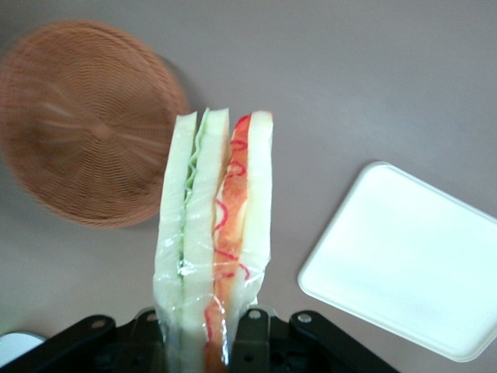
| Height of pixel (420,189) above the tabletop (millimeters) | 0 |
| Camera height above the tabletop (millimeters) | 481 |
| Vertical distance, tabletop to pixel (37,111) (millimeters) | 16 |
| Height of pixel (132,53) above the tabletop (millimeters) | 50 |
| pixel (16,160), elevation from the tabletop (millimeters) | 46 |
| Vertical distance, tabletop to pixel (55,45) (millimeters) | 41 |
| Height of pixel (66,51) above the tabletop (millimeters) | 28 |
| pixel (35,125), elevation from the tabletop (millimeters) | 17 |
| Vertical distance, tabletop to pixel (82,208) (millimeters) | 38 |
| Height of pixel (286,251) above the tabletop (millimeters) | 0 |
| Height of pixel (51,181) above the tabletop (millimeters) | 28 |
